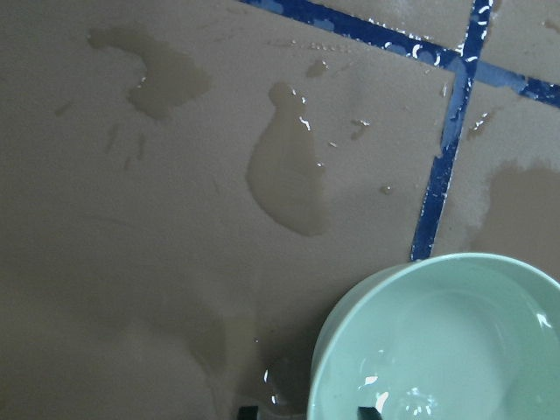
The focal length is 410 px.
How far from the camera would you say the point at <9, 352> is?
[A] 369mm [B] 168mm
[B]
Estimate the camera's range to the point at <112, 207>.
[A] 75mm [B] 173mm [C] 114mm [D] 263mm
[B]
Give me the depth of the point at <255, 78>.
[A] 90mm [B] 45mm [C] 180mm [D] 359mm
[C]
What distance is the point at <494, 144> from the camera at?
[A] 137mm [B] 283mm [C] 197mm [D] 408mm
[C]
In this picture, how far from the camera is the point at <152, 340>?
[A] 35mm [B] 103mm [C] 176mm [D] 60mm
[C]
